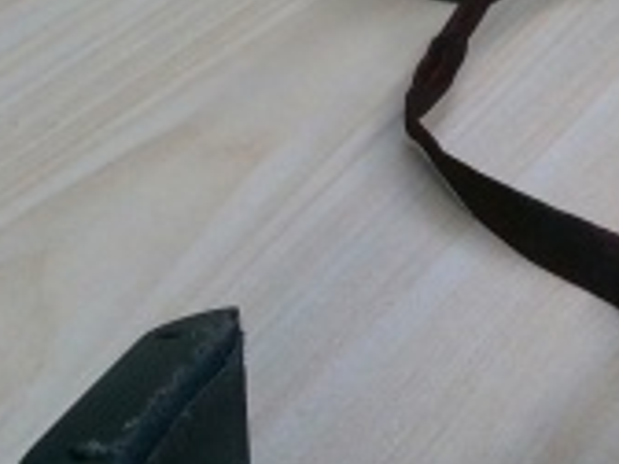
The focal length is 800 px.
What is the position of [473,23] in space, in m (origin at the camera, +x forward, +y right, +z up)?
(0.208, 0.043, 0.053)

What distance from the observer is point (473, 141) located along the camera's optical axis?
0.625 ft

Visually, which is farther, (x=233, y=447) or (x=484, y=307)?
(x=484, y=307)

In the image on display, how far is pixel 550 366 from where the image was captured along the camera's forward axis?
0.16 metres

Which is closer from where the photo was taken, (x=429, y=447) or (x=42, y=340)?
(x=429, y=447)

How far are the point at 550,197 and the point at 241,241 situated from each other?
7.1cm

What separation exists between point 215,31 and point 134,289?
0.07m

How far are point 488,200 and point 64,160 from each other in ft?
0.32

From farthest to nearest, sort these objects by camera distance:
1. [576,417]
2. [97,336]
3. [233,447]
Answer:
[97,336] > [576,417] > [233,447]

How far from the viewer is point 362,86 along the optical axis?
7.97 inches

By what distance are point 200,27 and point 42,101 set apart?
4.3 cm

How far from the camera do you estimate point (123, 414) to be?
7.6 cm

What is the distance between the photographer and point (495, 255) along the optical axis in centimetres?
17.3

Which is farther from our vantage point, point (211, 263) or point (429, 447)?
point (211, 263)

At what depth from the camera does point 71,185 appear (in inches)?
7.61

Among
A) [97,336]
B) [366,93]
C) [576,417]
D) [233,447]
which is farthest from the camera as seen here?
[366,93]

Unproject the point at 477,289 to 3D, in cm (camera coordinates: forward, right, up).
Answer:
(16.9, 3.6, -1.2)

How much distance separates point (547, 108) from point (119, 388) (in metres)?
0.14

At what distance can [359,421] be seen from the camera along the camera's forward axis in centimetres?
15.5

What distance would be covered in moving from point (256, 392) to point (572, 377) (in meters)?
0.06

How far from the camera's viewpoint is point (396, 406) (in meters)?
0.16

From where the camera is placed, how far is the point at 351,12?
217 millimetres

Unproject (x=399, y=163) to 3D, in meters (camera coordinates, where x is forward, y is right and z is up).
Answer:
(0.189, 0.022, 0.016)
